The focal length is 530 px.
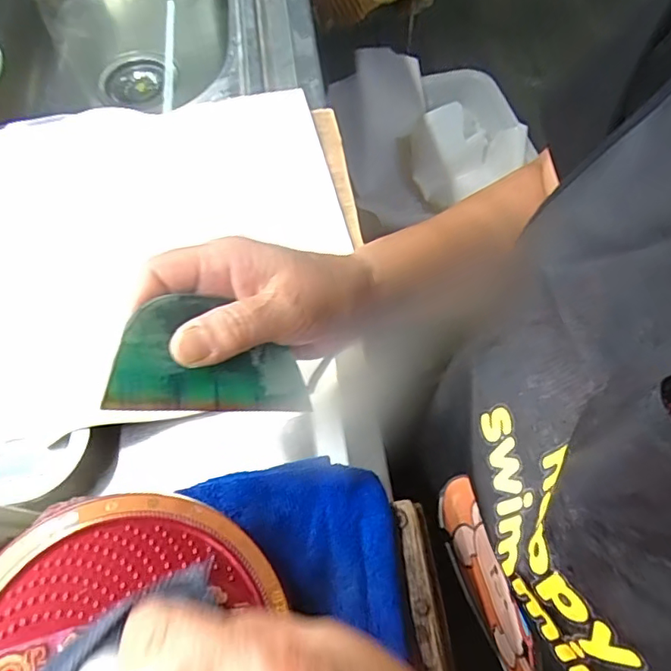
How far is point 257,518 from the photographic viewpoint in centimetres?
27.5

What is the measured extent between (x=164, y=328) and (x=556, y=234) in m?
0.188

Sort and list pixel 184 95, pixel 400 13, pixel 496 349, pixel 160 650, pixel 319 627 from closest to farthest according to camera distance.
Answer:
pixel 160 650 → pixel 319 627 → pixel 496 349 → pixel 184 95 → pixel 400 13

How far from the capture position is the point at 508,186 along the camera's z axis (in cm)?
36.5

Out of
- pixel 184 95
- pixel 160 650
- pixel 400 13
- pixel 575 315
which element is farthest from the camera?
pixel 400 13

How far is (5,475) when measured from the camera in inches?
13.56

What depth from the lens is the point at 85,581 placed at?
8.18 inches

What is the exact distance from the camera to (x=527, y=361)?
26.1 centimetres

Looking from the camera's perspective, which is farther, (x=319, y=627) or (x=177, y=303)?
(x=177, y=303)

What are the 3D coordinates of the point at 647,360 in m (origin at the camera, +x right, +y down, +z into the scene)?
(0.117, 0.009, 0.202)

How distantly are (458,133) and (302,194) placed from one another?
0.499m

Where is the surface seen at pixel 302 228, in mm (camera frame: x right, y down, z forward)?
(-48, -152, 763)

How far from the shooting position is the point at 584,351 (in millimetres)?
234

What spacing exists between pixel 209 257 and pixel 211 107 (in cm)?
32.5

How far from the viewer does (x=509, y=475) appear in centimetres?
25.6

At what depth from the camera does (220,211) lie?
0.667 meters

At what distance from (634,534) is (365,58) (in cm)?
115.5

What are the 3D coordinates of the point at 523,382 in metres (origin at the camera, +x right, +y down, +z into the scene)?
(0.091, 0.023, 0.260)

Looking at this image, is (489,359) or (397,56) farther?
(397,56)

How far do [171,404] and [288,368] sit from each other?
63 millimetres

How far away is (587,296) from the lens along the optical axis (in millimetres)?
234

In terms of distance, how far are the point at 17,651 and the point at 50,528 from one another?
0.044 m

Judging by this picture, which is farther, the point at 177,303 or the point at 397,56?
the point at 397,56
